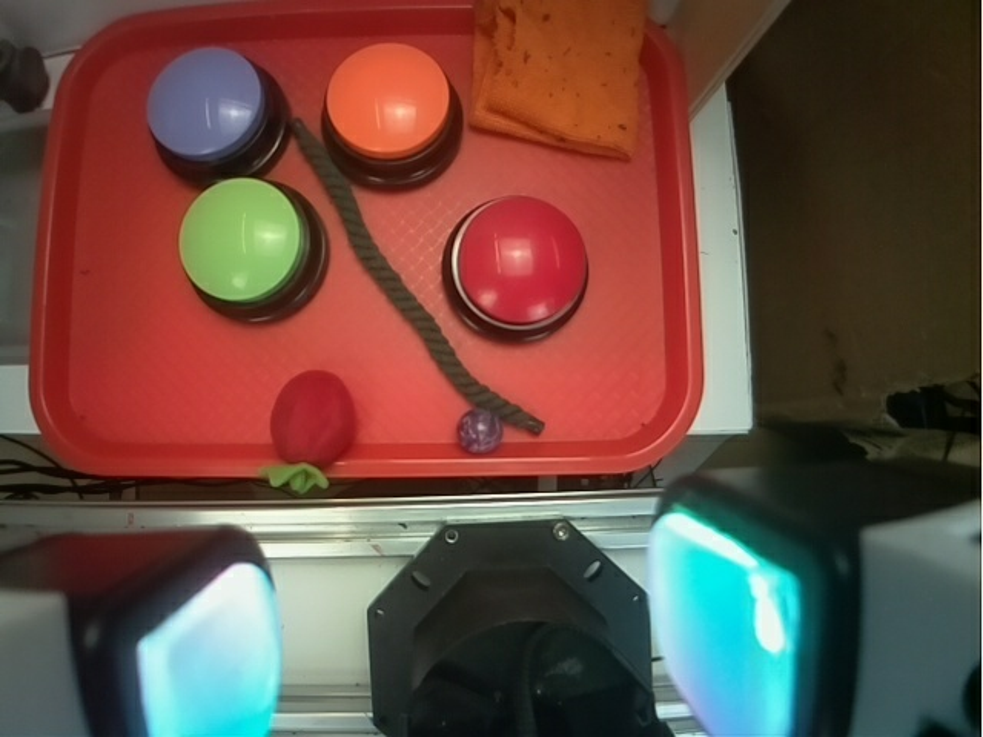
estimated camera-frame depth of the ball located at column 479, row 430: 28.4 cm
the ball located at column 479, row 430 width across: 2.5 cm
